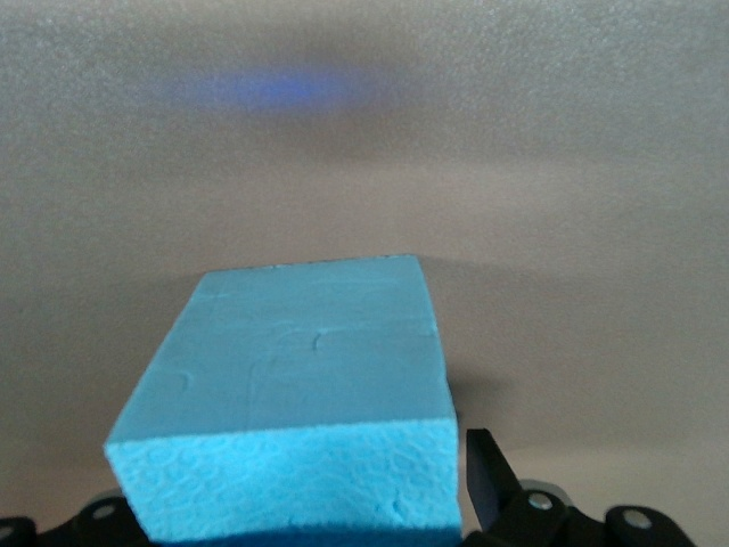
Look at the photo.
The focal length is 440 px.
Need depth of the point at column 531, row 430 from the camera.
It's about 157 mm away.

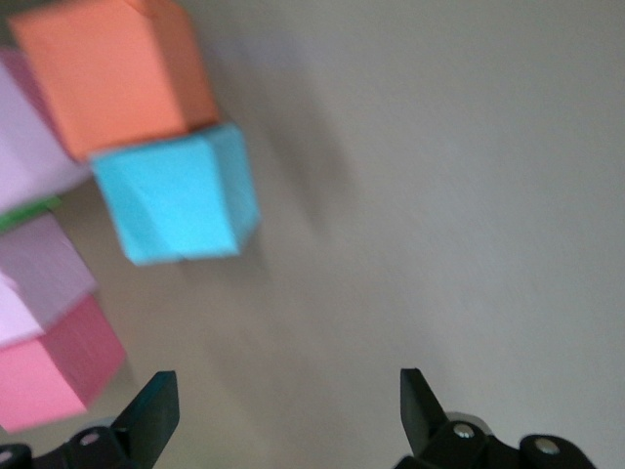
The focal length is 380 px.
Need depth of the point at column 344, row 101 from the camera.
It's about 223 mm away.

